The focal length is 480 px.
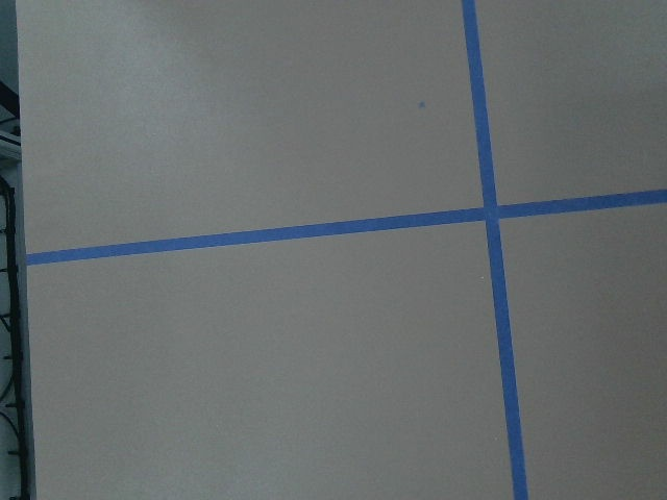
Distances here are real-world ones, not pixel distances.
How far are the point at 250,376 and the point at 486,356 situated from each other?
0.607ft

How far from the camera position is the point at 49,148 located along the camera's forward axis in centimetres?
42.6

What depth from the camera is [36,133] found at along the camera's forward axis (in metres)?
0.43

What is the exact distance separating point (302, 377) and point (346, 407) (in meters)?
0.04

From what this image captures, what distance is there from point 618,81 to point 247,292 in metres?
0.33

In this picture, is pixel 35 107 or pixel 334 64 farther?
pixel 35 107

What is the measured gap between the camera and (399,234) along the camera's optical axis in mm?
379

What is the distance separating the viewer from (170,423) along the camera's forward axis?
398 mm

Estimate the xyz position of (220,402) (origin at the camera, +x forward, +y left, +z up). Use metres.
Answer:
(0.393, 0.092, -0.122)

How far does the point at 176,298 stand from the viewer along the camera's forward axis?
0.40 m

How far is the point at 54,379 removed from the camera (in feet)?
1.36

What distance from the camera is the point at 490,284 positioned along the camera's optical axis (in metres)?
0.37

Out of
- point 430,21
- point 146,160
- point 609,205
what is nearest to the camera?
point 609,205

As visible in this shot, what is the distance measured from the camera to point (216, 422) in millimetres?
393

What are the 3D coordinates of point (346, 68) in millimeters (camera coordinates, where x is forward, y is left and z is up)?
(391, -10, 149)

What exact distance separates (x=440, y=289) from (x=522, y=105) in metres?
0.15

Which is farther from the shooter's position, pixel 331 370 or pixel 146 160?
pixel 146 160

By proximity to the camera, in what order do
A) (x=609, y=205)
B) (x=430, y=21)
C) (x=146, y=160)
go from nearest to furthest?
(x=609, y=205), (x=430, y=21), (x=146, y=160)

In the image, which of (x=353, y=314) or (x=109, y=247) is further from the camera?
(x=109, y=247)

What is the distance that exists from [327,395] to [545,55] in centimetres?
31.2

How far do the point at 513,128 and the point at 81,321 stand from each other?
0.39 meters

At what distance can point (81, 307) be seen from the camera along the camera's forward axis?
16.31 inches

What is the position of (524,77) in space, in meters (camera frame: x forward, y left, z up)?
(0.371, -0.147, 0.134)
